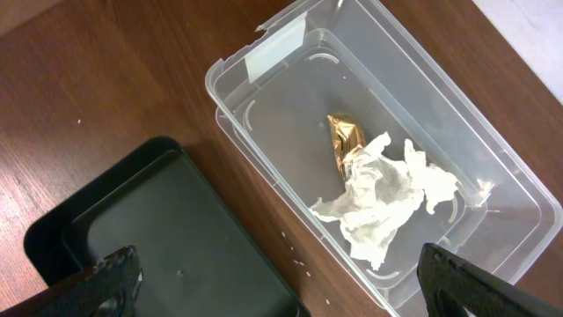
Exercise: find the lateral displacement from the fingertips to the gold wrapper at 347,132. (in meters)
Right: 0.075 m
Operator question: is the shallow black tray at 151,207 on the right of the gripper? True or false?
False
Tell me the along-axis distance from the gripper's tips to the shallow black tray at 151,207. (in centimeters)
20.6 cm
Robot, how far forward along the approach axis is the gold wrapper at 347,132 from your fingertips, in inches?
9.5 in
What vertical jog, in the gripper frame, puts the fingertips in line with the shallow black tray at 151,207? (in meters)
Down: 0.126 m
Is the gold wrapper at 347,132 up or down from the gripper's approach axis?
Down
